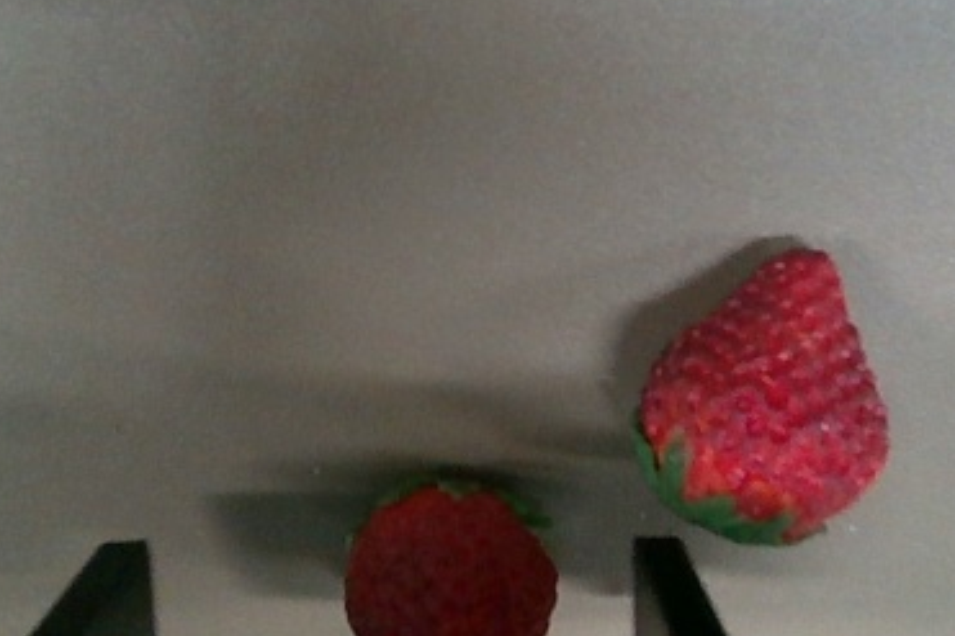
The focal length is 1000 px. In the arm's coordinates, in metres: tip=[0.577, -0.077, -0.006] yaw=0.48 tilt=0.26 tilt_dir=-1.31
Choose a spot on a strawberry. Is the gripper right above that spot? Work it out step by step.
Strawberry: at (765, 418)
Going straight down, the gripper lands at: (393, 572)
Error right in the image ≈ 0.050 m
Error up in the image ≈ 0.047 m
Image right, in the arm's axes = (cos(yaw), sin(yaw)) = (cos(0.48), sin(0.48)) = (0.887, 0.462)
Image up, in the arm's axes = (-sin(yaw), cos(yaw)) = (-0.462, 0.887)
Move = error right × image right + error up × image up = 0.050 × (0.887, 0.462) + 0.047 × (-0.462, 0.887) = (0.023, 0.065) m
Target = tip + move = (0.577, -0.077) + (0.023, 0.065) = (0.600, -0.012) m
Distance to move = √(0.023² + 0.065²) = 0.069 m
Lined up (within 0.02 m)? 0.069 ≥ 0.02, so no
